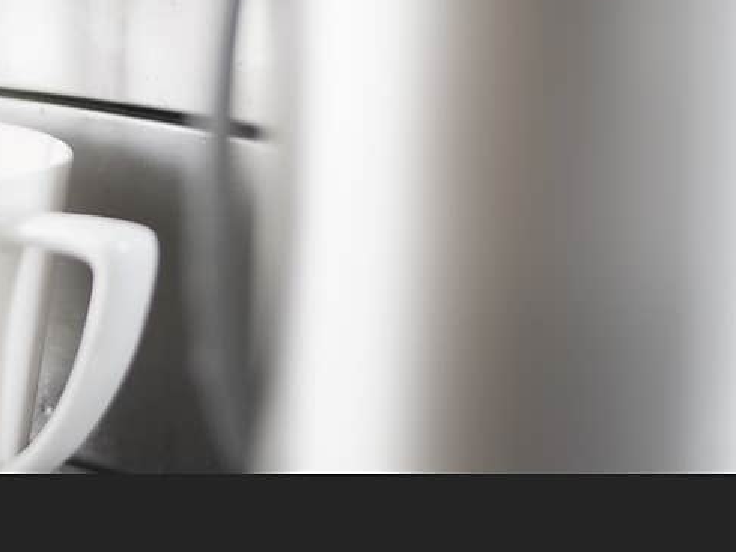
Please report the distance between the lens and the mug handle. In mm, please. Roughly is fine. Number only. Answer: 467
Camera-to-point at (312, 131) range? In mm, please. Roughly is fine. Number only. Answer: 442
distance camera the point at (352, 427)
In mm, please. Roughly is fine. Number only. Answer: 442
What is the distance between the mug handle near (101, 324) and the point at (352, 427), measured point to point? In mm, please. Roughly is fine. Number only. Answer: 53
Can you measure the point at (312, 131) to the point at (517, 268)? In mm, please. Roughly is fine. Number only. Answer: 44
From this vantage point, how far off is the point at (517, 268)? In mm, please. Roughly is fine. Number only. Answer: 427
